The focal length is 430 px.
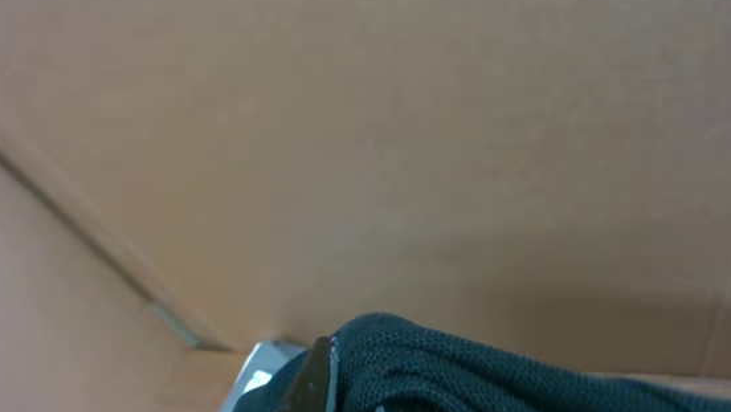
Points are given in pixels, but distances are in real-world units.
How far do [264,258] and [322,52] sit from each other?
0.999 feet

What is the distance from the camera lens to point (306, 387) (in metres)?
0.070

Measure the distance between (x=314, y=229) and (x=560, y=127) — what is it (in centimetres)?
27.9

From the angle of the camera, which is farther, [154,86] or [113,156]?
[113,156]

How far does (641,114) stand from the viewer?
329mm

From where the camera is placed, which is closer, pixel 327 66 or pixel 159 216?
pixel 327 66

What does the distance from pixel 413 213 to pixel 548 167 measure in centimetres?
13.8

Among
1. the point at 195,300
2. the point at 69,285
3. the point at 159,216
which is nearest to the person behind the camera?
the point at 159,216

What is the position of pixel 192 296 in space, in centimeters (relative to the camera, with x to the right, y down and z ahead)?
(-27.3, 14.2, 67.1)

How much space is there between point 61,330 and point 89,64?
0.384 meters

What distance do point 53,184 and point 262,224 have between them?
290 mm

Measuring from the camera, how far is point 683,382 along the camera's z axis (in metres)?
0.505

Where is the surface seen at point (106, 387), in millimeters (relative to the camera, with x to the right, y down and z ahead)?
(-388, 271, 628)

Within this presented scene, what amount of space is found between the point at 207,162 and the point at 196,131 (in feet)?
0.130

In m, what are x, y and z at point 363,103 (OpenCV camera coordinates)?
(-0.002, -0.088, 0.374)

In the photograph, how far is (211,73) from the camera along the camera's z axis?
0.379 meters

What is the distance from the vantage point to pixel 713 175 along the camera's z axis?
34.9cm

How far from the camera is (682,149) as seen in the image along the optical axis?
0.340 meters

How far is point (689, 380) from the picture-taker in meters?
0.505

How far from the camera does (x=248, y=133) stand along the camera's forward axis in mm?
421

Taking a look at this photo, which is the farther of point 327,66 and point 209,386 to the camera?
point 209,386

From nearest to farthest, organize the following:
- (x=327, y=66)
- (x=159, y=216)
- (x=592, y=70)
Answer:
(x=592, y=70) < (x=327, y=66) < (x=159, y=216)

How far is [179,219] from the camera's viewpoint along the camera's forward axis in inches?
21.34
